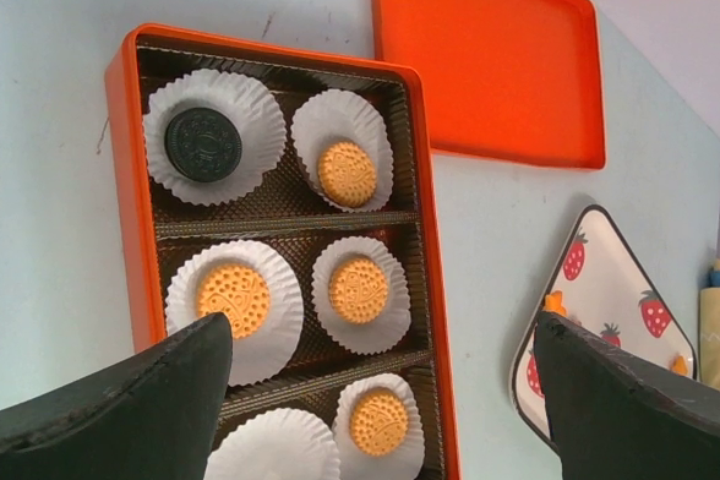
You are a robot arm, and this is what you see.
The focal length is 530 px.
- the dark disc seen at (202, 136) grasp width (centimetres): 4.7
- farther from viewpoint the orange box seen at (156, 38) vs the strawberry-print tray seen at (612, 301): strawberry-print tray
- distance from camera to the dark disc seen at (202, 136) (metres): 0.325
